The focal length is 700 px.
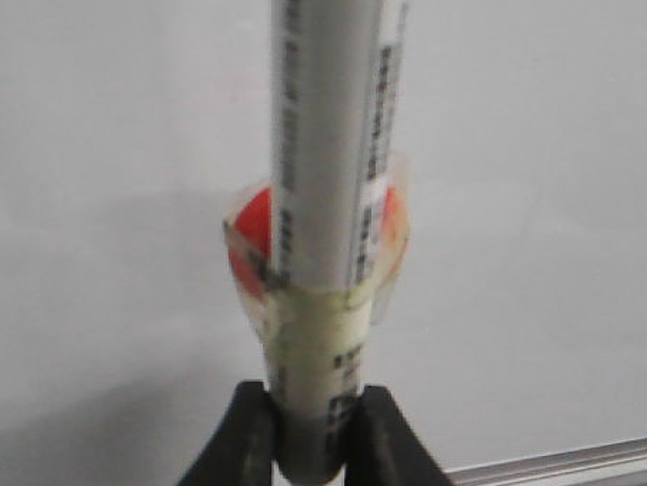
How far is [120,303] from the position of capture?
0.441 ft

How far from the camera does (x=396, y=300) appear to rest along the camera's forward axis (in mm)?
160

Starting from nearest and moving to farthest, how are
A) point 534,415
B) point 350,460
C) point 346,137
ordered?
point 346,137
point 350,460
point 534,415

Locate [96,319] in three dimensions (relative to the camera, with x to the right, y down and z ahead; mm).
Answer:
(-43, 15, 134)

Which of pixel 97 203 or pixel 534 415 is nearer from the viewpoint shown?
pixel 97 203

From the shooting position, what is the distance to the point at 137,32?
11.2 centimetres

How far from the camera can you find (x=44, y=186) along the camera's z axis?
0.12 meters

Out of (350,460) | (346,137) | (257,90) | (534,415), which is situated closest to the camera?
(346,137)

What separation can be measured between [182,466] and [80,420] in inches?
1.11

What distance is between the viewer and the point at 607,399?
0.21 meters

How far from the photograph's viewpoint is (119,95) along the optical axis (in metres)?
0.12

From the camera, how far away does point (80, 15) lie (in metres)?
0.11

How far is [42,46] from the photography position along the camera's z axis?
10.8 centimetres

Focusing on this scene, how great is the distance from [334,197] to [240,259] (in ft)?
0.11

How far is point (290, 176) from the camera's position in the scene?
7.6 cm

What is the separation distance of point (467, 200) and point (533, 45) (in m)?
0.03

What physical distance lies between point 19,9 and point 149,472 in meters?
0.10

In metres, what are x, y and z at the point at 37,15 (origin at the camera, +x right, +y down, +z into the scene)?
(-0.043, -0.034, 0.105)

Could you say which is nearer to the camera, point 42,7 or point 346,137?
point 346,137

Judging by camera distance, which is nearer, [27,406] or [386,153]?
[386,153]

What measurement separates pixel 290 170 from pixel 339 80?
1.2cm

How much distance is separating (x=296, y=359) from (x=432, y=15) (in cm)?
7.1

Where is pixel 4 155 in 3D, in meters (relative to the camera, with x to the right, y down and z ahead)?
(-0.051, -0.014, 0.113)
